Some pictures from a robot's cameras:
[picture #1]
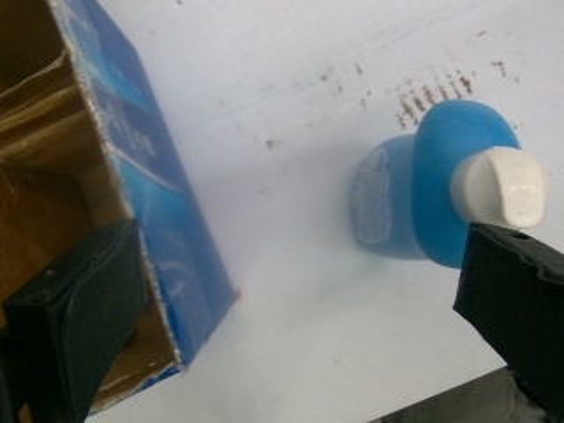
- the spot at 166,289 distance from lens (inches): 6.9
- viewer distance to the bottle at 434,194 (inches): 6.8
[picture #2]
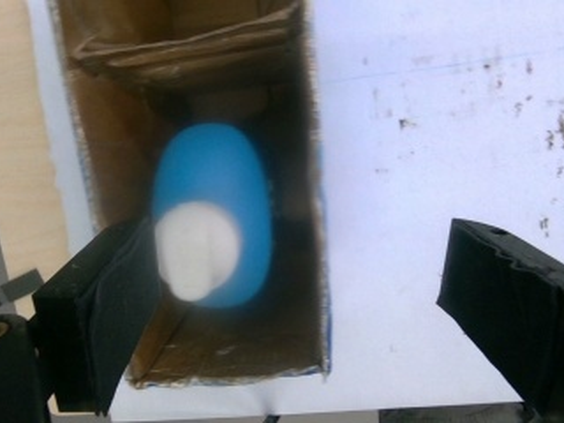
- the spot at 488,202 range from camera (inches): 12.8
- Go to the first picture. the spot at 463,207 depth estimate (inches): 6.1
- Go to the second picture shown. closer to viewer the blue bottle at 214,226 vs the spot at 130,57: blue bottle at 214,226
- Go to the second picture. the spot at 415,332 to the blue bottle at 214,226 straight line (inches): 10.6
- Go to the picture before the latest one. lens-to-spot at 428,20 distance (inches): 13.7
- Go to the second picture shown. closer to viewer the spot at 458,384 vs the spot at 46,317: spot at 46,317
